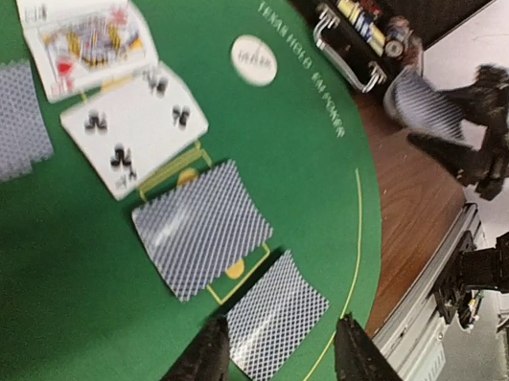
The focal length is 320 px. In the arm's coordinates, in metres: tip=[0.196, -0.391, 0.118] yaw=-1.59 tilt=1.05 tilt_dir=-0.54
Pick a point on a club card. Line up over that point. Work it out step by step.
Club card: pixel (132, 127)
Where the gripper would land: (165, 313)
Gap right in the image ~ -0.038 m
Gap up in the image ~ 0.106 m
Image right, in the arm's axes = (cos(yaw), sin(yaw)) = (cos(-1.59), sin(-1.59)) = (-0.019, -1.000)
Image up, in the arm's axes = (-sin(yaw), cos(yaw)) = (1.000, -0.019)
Move = gap right * image right + gap up * image up = -0.038 * (-0.019, -1.000) + 0.106 * (1.000, -0.019) = (0.107, 0.036) m
Target = tip + move = (0.196, -0.391) + (0.107, 0.036) = (0.303, -0.355) m
Length of the move = sqrt(0.107**2 + 0.036**2) = 0.113 m
Already lined up (within 0.02 m)? 0.113 >= 0.02, so no
